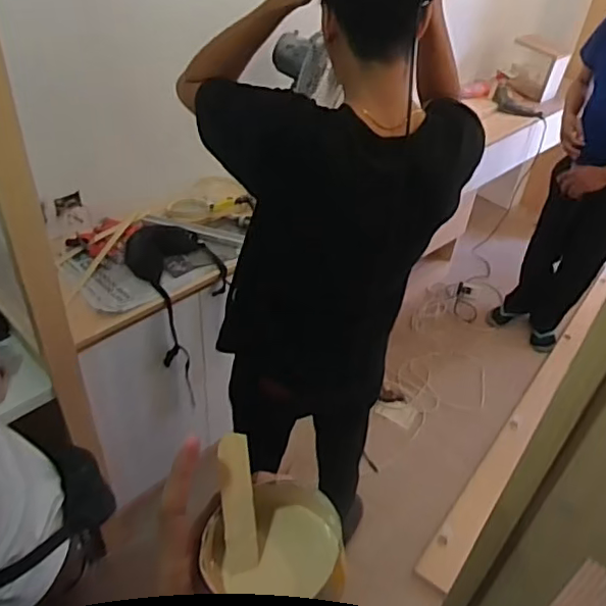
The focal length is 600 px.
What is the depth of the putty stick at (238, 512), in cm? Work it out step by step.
Edges: (234, 433), (241, 572)
Actual size ≈ 9.0 cm
Size in pixels = √((241 − 234)² + (572 − 433)²) = 139 px
Distance = focal length × actual size / size in pixels = 600 × 9.0 / 139 = 38.8 cm
